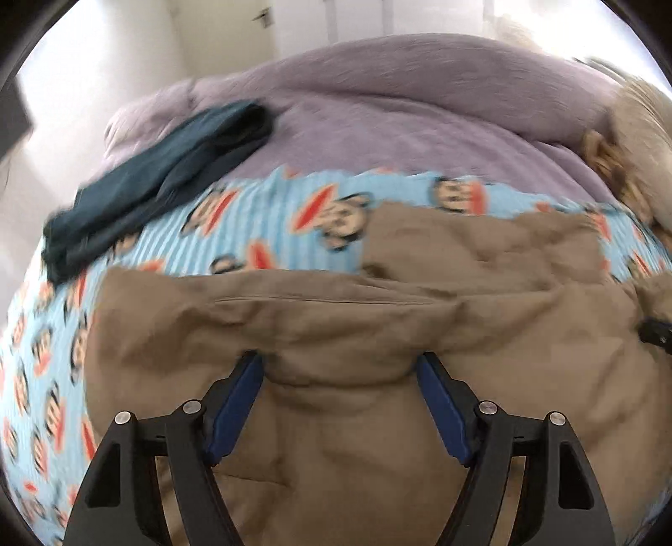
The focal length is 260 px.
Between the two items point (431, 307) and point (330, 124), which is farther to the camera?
point (330, 124)

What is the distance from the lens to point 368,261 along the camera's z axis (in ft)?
0.513

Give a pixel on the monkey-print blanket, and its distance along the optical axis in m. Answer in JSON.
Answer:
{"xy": [261, 235], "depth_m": 0.232}

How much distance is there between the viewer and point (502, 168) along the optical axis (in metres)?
0.305

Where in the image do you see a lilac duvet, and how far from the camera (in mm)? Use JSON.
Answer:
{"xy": [378, 105], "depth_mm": 403}

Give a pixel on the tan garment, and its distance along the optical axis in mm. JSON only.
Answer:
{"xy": [336, 319], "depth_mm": 114}

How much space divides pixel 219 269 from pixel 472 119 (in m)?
0.508

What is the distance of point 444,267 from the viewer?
14.7 centimetres

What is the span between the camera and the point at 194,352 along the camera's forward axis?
11.6 centimetres

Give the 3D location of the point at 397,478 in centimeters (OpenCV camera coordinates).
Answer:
(2.8, 9.0, 9.6)

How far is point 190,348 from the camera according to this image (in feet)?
0.377

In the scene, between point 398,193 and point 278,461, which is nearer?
point 278,461

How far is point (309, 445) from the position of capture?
110mm

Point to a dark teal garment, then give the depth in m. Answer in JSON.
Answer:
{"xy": [164, 177], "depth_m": 0.279}

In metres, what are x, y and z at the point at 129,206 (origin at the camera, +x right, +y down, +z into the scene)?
(-0.291, -0.112, 0.262)

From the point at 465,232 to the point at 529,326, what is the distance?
0.085 metres

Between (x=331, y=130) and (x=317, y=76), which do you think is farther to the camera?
(x=317, y=76)

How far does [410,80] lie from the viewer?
1.199 feet

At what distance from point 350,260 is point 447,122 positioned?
361 mm

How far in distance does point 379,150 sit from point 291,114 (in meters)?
0.187

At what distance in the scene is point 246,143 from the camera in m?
0.327
